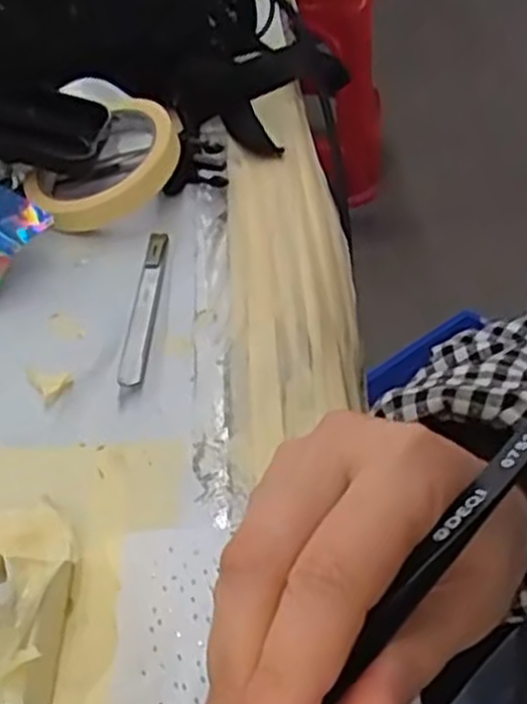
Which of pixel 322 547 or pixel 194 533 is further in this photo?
pixel 194 533

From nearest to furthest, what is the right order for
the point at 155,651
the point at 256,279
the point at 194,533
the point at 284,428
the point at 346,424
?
the point at 346,424
the point at 155,651
the point at 194,533
the point at 284,428
the point at 256,279

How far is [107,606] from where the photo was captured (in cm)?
29.3

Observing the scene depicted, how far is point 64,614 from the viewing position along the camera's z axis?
29.0 centimetres

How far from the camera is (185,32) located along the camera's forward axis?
0.634m

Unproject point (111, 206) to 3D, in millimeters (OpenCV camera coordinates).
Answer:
(-89, -82, 471)

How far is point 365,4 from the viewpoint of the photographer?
184.2 cm

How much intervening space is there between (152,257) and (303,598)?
0.325 m

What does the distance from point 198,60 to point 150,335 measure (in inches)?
10.24

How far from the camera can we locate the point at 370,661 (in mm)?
172

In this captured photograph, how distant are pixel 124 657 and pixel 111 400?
0.136 m

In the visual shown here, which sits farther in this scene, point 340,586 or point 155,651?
point 155,651

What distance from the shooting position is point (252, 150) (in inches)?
21.62

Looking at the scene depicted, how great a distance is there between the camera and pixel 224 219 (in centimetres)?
49.5

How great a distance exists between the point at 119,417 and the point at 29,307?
10.5cm

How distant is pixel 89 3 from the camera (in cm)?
65.4

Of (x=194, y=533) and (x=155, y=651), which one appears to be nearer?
(x=155, y=651)

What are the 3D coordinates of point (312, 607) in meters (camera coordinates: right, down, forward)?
(0.010, 0.054, 0.164)

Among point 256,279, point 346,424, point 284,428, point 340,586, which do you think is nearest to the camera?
point 340,586

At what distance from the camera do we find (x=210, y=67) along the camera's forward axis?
1.914 ft

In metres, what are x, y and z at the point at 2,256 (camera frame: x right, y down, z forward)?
(-0.141, -0.050, 0.431)

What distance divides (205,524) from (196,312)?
0.140 metres

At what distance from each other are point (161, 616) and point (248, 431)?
102 mm
